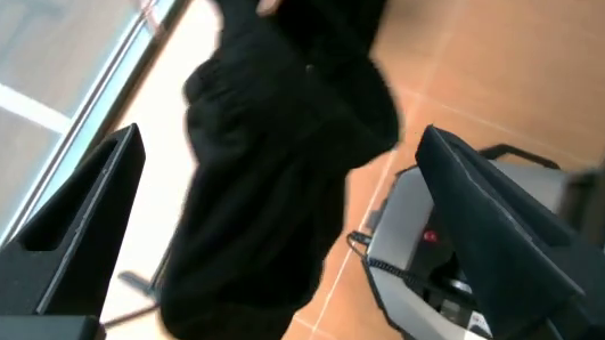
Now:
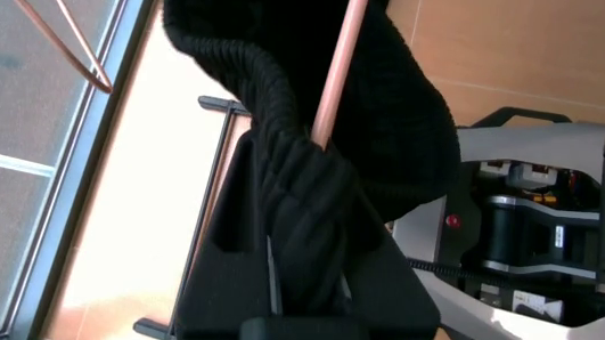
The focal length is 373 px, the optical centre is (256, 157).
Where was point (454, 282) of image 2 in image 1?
[420, 292]
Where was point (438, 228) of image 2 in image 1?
[415, 240]
